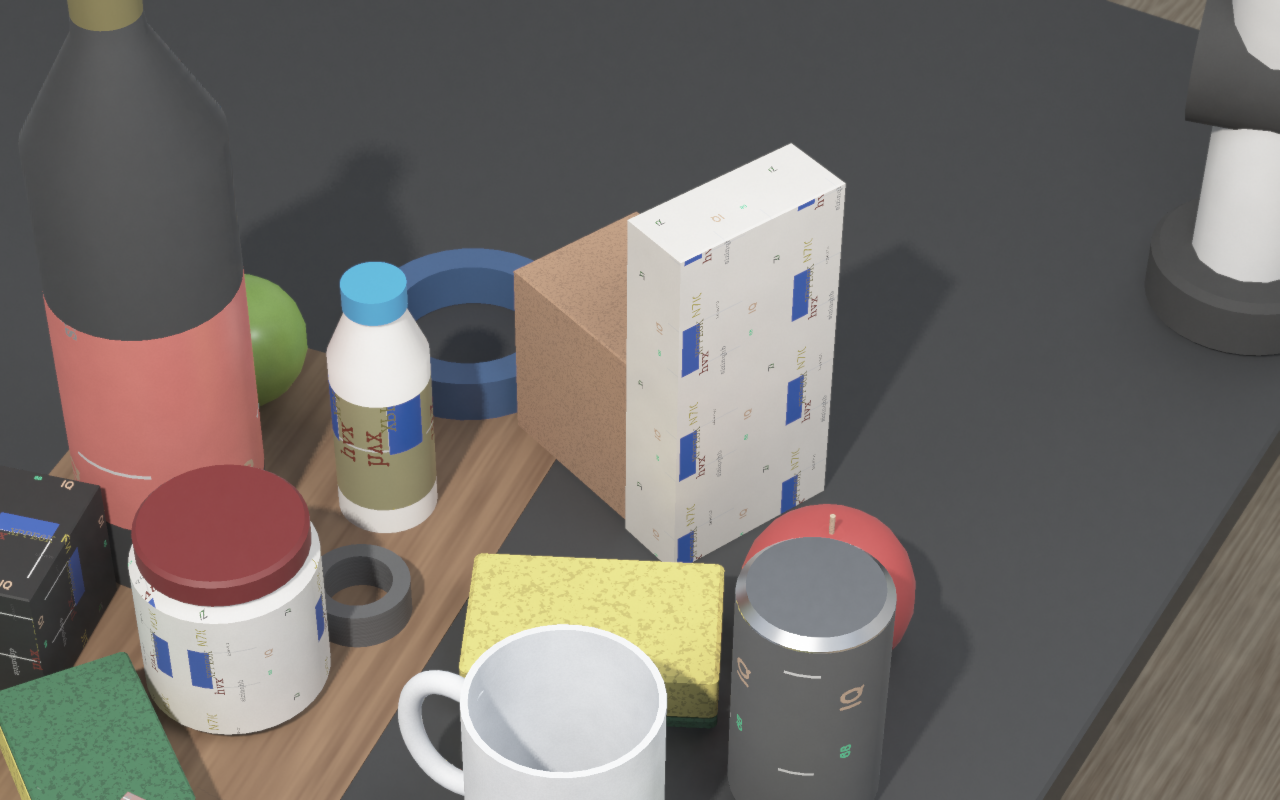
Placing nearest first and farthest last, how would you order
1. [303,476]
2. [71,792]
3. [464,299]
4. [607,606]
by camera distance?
[71,792]
[607,606]
[303,476]
[464,299]

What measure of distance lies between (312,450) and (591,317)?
17.1cm

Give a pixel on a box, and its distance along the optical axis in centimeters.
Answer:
[730, 353], 127.3 centimeters

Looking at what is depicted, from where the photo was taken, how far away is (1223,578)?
7.867 feet

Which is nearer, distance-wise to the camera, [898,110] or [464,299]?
[464,299]

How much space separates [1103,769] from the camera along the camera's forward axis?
7.344ft

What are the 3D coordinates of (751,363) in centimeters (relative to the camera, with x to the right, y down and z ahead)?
(5.0, -1.7, 128.7)

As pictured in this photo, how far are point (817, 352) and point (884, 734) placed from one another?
18.0 centimetres

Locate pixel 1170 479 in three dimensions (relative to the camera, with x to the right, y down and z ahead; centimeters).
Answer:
(25.9, 3.9, 139.1)

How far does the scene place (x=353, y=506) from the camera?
1.35 metres

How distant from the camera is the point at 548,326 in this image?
134.4 cm

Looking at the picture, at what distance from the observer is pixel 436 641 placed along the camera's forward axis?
1.30m

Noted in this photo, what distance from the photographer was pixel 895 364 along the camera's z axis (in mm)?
1453

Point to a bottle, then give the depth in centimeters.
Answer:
[381, 404], 130.3 centimeters

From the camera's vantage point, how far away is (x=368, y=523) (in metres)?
1.35

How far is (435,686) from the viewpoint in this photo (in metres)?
1.17

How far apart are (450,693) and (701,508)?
20.2 cm

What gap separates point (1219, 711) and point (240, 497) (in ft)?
4.09

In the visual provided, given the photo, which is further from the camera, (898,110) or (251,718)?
(898,110)
